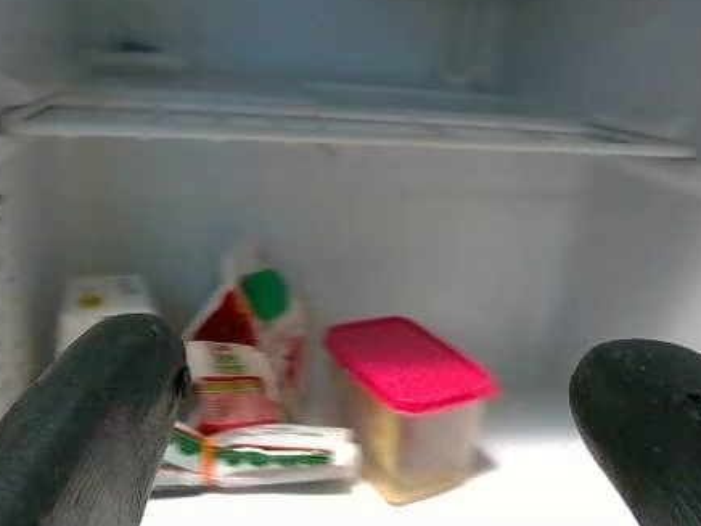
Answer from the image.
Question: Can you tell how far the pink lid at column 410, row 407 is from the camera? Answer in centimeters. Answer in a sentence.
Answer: The pink lid at column 410, row 407 appears at a camera distance of 31.7 centimeters.

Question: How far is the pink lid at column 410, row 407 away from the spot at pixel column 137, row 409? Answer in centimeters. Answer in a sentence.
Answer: The real-world distance between the pink lid at column 410, row 407 and the spot at pixel column 137, row 409 is approximately 24.9 centimeters.

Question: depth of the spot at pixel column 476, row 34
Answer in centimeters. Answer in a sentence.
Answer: The range from the camera to the spot at pixel column 476, row 34 is 51.6 centimeters.

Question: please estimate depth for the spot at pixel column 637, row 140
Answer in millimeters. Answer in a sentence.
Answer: The spot at pixel column 637, row 140 appears at a camera distance of 372 millimeters.

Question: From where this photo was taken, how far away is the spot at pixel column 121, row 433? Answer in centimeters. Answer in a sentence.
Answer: The range from the camera to the spot at pixel column 121, row 433 is 7.5 centimeters.

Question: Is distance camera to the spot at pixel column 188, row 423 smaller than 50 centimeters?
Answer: Yes

